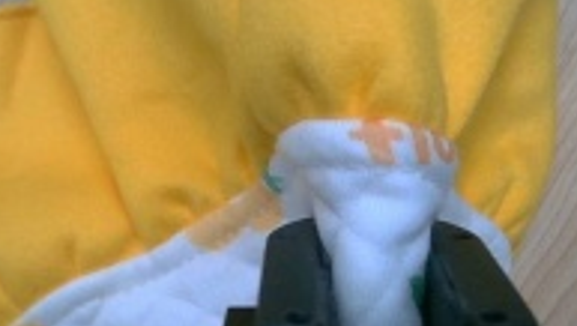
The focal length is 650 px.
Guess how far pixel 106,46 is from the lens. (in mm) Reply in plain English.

Approximately 142 millimetres.

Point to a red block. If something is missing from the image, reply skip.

skip

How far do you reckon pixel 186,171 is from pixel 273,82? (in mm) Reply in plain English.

approx 48 millimetres

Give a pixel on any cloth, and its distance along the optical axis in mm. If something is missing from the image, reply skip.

381,249, 88 millimetres

